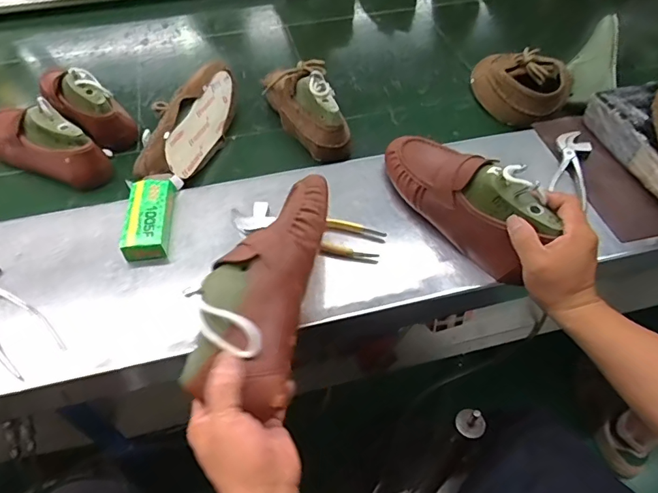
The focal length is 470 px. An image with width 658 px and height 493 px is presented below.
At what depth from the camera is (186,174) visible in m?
0.685

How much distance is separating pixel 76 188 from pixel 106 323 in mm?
254

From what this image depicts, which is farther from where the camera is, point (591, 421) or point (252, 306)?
point (591, 421)

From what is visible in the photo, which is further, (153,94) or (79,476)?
(79,476)

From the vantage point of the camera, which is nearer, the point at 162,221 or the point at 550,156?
the point at 162,221

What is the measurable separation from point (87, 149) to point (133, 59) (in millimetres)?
357

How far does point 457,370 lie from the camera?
1162 mm

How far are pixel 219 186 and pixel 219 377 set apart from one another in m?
0.330

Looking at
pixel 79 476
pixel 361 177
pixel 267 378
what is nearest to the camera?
pixel 267 378

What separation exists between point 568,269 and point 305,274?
0.259 meters

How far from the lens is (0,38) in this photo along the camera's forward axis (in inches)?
58.59

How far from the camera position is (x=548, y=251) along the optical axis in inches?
18.60

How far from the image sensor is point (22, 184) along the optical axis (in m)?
0.707

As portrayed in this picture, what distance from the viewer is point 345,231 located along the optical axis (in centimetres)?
57.5

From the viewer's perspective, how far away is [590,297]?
47.3cm

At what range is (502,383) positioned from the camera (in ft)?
3.633

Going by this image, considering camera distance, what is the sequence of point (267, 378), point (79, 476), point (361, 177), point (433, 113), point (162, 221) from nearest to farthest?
point (267, 378) → point (162, 221) → point (361, 177) → point (433, 113) → point (79, 476)

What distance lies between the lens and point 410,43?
105.9 centimetres

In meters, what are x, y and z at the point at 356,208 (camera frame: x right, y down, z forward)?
(0.038, -0.052, 0.633)

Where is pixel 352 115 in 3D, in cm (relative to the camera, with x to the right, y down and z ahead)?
(4.3, -23.6, 83.5)

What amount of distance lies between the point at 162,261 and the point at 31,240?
173mm

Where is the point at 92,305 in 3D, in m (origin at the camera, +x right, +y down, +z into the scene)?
(-0.270, 0.067, 0.531)

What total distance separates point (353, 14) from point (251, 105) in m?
0.554
